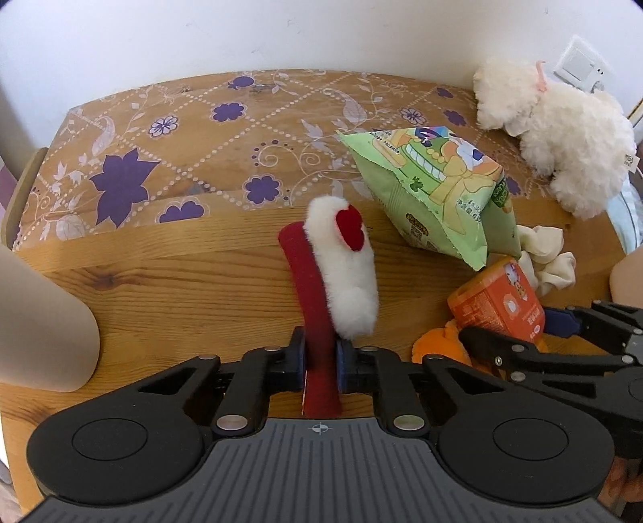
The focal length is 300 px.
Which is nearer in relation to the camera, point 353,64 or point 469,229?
point 469,229

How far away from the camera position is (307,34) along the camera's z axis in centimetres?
26.0

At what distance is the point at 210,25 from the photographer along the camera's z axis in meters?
0.223

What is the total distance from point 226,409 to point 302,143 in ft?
0.733

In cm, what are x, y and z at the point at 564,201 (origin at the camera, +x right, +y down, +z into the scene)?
(28.3, -7.2, 25.9)

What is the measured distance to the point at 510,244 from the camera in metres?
0.168

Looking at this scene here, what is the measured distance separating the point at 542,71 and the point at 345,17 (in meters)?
0.243

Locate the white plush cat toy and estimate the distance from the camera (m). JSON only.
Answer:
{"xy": [347, 269], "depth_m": 0.137}

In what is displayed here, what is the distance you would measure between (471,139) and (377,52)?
0.500ft

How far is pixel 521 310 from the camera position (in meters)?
0.152

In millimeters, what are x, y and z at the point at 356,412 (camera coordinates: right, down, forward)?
(20, 87, 159)

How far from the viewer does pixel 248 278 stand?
0.606ft

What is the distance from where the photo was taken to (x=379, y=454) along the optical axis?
0.161 feet

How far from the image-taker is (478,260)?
13.1cm

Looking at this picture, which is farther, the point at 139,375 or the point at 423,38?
the point at 423,38

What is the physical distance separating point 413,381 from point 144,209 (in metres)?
0.209

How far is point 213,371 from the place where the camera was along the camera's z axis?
0.087 m

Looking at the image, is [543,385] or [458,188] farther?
[458,188]

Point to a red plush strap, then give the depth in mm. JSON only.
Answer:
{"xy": [311, 297], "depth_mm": 133}
